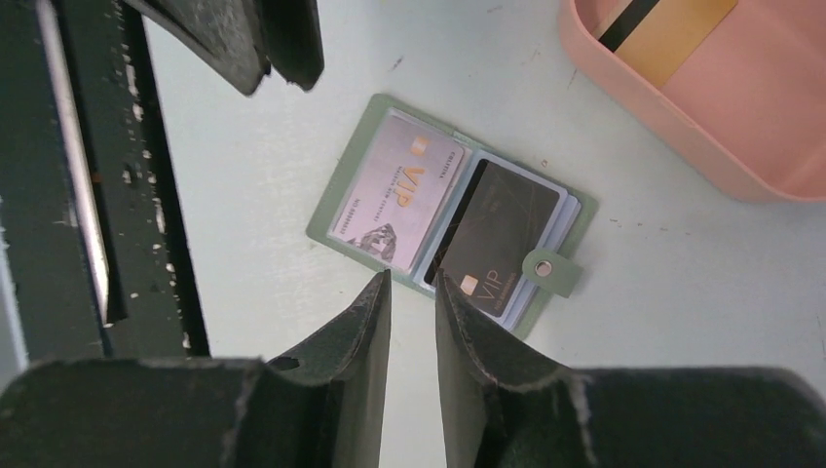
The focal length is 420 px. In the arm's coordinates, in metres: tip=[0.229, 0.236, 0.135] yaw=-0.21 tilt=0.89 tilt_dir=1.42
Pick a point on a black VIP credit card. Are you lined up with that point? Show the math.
Black VIP credit card: at (508, 204)
Going straight down, the gripper lands at: (427, 260)
Gap right in the picture ≈ 0.051 m
Gap up in the picture ≈ 0.034 m
Picture right, in the arm's axes = (cos(yaw), sin(yaw)) = (cos(-0.21), sin(-0.21)) = (0.978, -0.208)
Picture up, in the arm's axes = (-sin(yaw), cos(yaw)) = (0.208, 0.978)
Move = gap right × picture right + gap up × picture up = 0.051 × (0.978, -0.208) + 0.034 × (0.208, 0.978) = (0.057, 0.023) m
Target = tip + move = (0.229, 0.236) + (0.057, 0.023) = (0.286, 0.259) m
Length of the move = √(0.057² + 0.023²) = 0.061 m
Lined up (within 0.02 m)? 0.061 ≥ 0.02, so no
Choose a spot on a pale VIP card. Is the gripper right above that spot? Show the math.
Pale VIP card: at (414, 156)
Going straight down, the gripper lands at: (427, 260)
Gap right in the picture ≈ -0.008 m
Gap up in the picture ≈ 0.066 m
Picture right, in the arm's axes = (cos(yaw), sin(yaw)) = (cos(-0.21), sin(-0.21)) = (0.978, -0.208)
Picture up, in the arm's axes = (-sin(yaw), cos(yaw)) = (0.208, 0.978)
Move = gap right × picture right + gap up × picture up = -0.008 × (0.978, -0.208) + 0.066 × (0.208, 0.978) = (0.006, 0.066) m
Target = tip + move = (0.229, 0.236) + (0.006, 0.066) = (0.235, 0.302) m
Length of the move = √(0.006² + 0.066²) = 0.066 m
Lined up (within 0.02 m)? 0.066 ≥ 0.02, so no
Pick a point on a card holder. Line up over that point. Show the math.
Card holder: at (548, 270)
Going straight down, the gripper lands at: (427, 260)
Gap right in the picture ≈ 0.073 m
Gap up in the picture ≈ -0.005 m
Picture right, in the arm's axes = (cos(yaw), sin(yaw)) = (cos(-0.21), sin(-0.21)) = (0.978, -0.208)
Picture up, in the arm's axes = (-sin(yaw), cos(yaw)) = (0.208, 0.978)
Move = gap right × picture right + gap up × picture up = 0.073 × (0.978, -0.208) + (-0.005) × (0.208, 0.978) = (0.070, -0.020) m
Target = tip + move = (0.229, 0.236) + (0.070, -0.020) = (0.299, 0.216) m
Length of the move = √(0.070² + (-0.020)²) = 0.073 m
Lined up before the move (within 0.02 m)? 0.073 ≥ 0.02, so no
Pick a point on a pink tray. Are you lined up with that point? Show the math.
Pink tray: at (735, 111)
Going straight down, the gripper lands at: (427, 260)
Gap right in the picture ≈ 0.189 m
Gap up in the picture ≈ 0.091 m
Picture right, in the arm's axes = (cos(yaw), sin(yaw)) = (cos(-0.21), sin(-0.21)) = (0.978, -0.208)
Picture up, in the arm's axes = (-sin(yaw), cos(yaw)) = (0.208, 0.978)
Move = gap right × picture right + gap up × picture up = 0.189 × (0.978, -0.208) + 0.091 × (0.208, 0.978) = (0.204, 0.050) m
Target = tip + move = (0.229, 0.236) + (0.204, 0.050) = (0.433, 0.286) m
Length of the move = √(0.204² + 0.050²) = 0.210 m
Lined up (within 0.02 m)? 0.210 ≥ 0.02, so no
